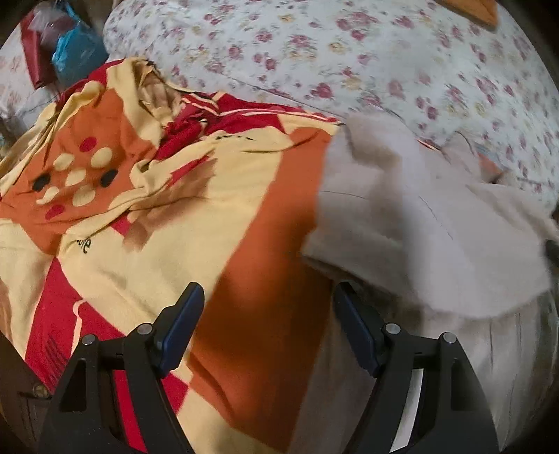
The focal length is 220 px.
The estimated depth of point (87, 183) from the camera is 21.1 centimeters.
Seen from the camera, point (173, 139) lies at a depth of 26.7 centimeters.
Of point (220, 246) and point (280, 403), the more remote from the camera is point (220, 246).
